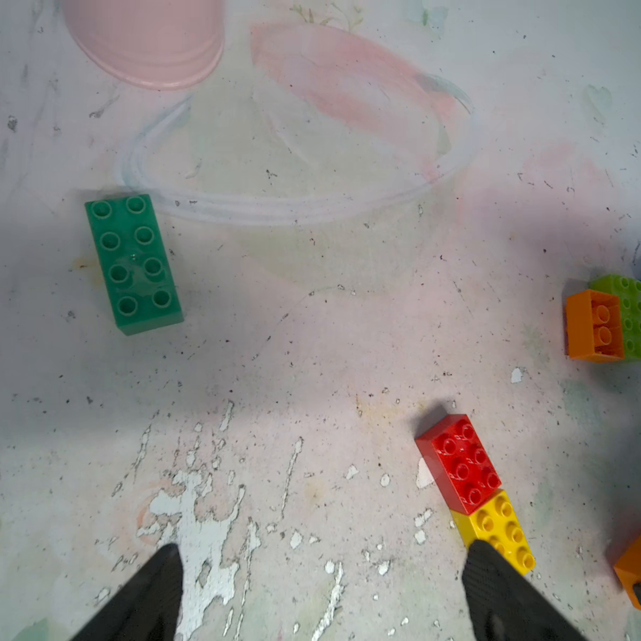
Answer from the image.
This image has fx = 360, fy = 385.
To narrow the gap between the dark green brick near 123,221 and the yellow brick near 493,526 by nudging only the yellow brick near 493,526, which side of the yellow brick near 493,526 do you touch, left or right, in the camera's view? Right.
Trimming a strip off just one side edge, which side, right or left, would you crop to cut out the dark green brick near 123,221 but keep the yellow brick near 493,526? Left.
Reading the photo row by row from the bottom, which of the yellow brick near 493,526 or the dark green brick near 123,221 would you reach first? The yellow brick.
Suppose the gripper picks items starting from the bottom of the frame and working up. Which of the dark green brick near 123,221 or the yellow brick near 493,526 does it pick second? The dark green brick.
